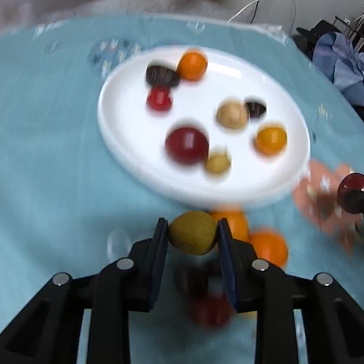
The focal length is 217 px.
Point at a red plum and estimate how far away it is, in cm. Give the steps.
Location: (187, 144)
Opposite edges: (166, 150), (208, 142)
Apparent span = √((208 - 166)² + (150 - 142)²) = 43 px
True span ≈ 3.9 cm
Distance = focal length · true span / apparent span = 217 · 3.9 / 43 = 19.7 cm
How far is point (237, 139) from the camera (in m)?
0.251
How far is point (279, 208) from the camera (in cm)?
21.6
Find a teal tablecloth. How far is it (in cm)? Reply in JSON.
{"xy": [16, 174], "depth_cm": 17.1}
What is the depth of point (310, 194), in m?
0.235
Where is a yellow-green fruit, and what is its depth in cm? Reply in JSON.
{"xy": [193, 231], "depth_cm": 11.2}
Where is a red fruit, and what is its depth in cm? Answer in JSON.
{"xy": [211, 309], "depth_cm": 13.6}
